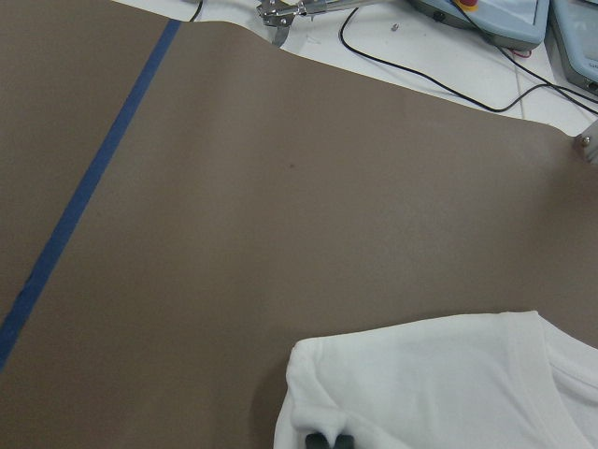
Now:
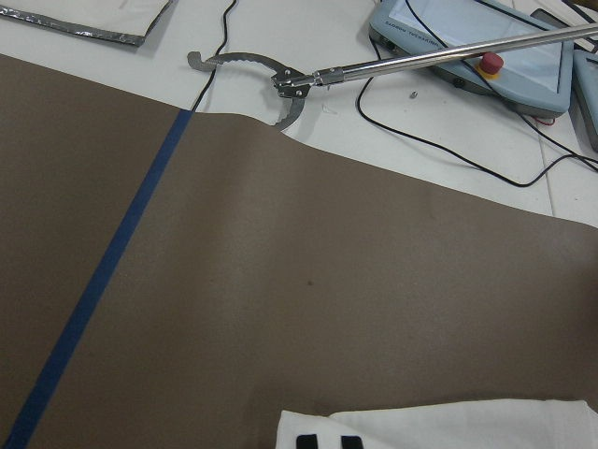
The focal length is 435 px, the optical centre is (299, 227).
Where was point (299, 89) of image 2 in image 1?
[283, 17]
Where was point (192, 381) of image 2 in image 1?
[189, 236]
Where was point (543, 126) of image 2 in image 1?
[520, 58]
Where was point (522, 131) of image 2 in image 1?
[500, 62]
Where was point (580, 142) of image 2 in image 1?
[555, 74]
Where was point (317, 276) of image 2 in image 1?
[298, 160]
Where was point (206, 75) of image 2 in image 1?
[194, 6]
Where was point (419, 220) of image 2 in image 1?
[392, 118]
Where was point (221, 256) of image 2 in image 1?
[212, 141]
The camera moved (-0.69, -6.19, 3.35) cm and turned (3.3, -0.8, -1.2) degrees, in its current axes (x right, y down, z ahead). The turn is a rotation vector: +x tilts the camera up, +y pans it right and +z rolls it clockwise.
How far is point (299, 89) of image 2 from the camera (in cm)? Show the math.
Match in image 1: (283, 17)
Lens distortion: small
With the camera's turn undone = (283, 17) rotated by (-3.3, 0.8, 1.2) degrees = (293, 47)
Shift in y = 47 - 89 = -42 px
Pixels from centre = 47 - 227 = -180 px
Depth = (focal length * move down - pixels from centre * move ahead) / shift = (435 * (-6.19) - (-180) * 3.35) / (-42) = (-2692.65 - (-603)) / (-42) = -2089.65 / (-42) = 49.8 cm
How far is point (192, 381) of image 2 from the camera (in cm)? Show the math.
Match in image 1: (189, 236)
Lens distortion: small
With the camera's turn undone = (189, 236) rotated by (-3.3, 0.8, 1.2) degrees = (195, 259)
Shift in y = 259 - 381 = -122 px
Pixels from centre = 259 - 227 = 32 px
Depth = (focal length * move down - pixels from centre * move ahead) / shift = (435 * (-6.19) - 32 * 3.35) / (-122) = (-2692.65 - 107.2) / (-122) = -2799.85 / (-122) = 22.9 cm
